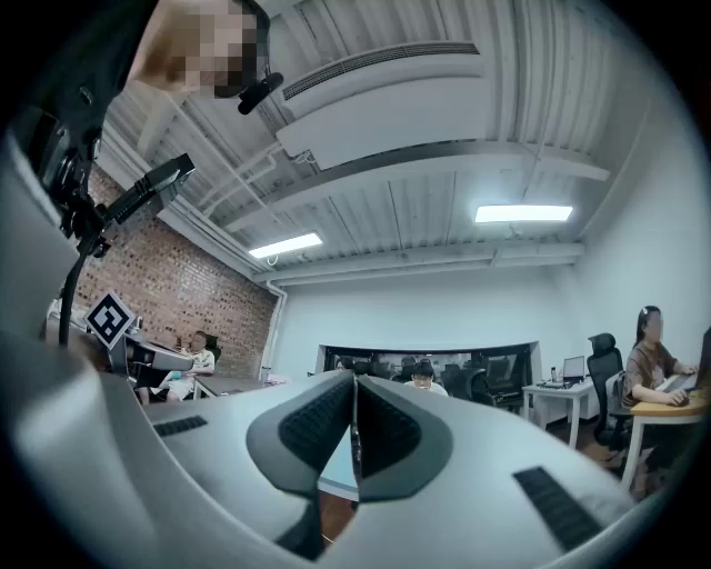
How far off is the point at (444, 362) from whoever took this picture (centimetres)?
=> 224.0 centimetres
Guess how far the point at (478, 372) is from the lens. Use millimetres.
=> 646 millimetres
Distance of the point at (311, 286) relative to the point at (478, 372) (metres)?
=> 3.154 metres
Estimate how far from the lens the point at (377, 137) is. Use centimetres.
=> 103.9 centimetres
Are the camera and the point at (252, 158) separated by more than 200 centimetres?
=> no
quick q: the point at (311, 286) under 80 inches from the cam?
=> no
